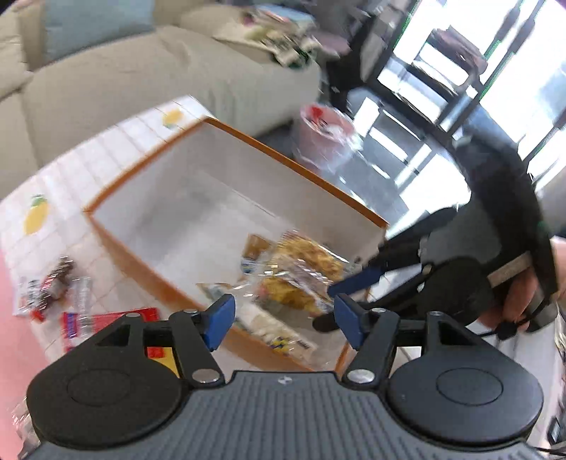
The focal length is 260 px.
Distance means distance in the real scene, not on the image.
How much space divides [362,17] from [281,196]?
110.0 cm

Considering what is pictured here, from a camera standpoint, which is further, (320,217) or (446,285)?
(320,217)

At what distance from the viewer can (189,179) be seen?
1.327ft

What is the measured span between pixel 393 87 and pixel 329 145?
1.458 m

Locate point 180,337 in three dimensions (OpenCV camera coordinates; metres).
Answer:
(-0.034, 0.033, 0.078)

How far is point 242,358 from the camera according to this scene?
0.291 metres

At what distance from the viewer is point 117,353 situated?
0.061m

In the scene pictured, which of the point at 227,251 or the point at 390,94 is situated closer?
the point at 227,251

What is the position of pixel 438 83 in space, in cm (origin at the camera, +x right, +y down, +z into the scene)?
(112.5, -112.3, 145.4)

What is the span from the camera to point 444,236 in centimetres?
16.9

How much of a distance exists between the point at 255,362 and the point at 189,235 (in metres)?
0.201

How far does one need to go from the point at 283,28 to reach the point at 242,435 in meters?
1.109

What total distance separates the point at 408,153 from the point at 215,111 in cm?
170.5

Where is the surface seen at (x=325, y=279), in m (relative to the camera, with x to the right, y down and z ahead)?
(0.048, 0.050, 0.307)

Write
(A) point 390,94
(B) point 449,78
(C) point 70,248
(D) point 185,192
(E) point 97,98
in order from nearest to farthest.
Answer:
(C) point 70,248
(D) point 185,192
(E) point 97,98
(B) point 449,78
(A) point 390,94

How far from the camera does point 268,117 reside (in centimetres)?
89.3

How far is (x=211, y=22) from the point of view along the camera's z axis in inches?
32.63

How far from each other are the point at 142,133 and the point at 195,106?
15.1 cm

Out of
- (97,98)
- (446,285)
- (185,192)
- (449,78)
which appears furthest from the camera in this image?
(449,78)

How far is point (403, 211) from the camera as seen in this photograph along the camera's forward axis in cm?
156.8

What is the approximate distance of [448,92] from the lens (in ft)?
4.834

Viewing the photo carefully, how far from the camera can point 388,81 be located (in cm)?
179.7
